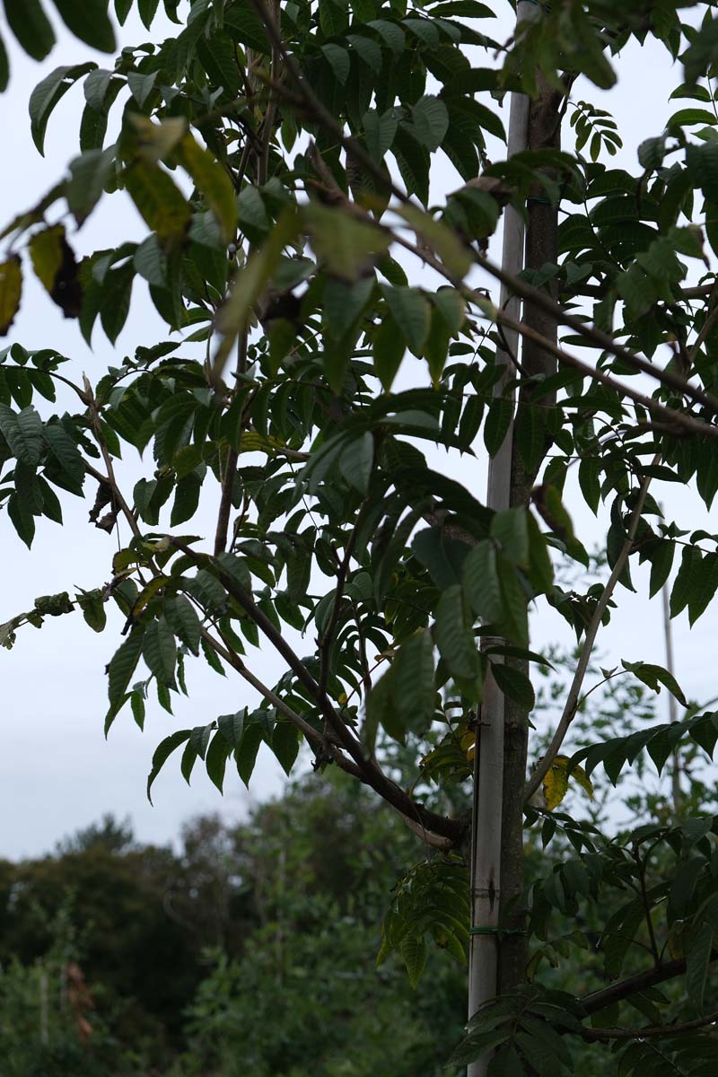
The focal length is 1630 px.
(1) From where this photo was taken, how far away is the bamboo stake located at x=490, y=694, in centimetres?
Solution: 165.9 cm
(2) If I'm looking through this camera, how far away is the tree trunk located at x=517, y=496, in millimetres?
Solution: 1719 mm
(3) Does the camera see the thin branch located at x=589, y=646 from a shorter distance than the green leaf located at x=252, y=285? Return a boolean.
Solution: false
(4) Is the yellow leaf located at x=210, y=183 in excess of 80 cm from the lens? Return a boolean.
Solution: true
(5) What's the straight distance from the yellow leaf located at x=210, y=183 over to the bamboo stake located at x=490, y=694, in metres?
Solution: 0.719 m
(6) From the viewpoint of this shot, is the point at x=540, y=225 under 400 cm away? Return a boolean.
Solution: true
